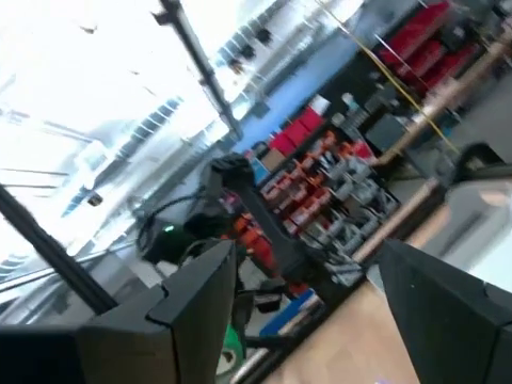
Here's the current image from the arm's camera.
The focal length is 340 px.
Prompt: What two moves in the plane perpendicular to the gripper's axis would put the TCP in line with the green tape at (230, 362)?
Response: left 6.0 cm / down 27.1 cm

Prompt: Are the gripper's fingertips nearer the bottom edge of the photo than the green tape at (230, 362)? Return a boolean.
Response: false

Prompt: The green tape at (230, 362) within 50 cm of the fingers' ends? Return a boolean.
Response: true

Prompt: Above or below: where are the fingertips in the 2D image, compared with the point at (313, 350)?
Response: above

